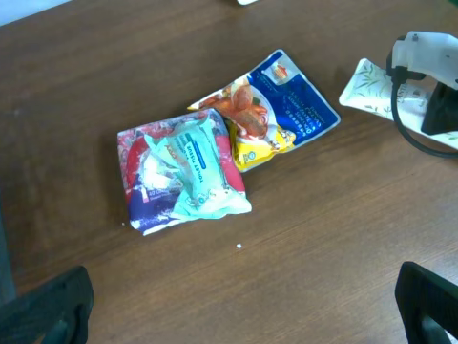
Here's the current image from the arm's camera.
Query: To center the gripper on the crinkled plastic packet at column 280, row 114, go left or right? Tell me briefly.
Result: From what I can see, right.
Query: Please report the distance between the lens and the crinkled plastic packet at column 280, row 114. (in mm) Tell me briefly.
Result: I'd estimate 414 mm.
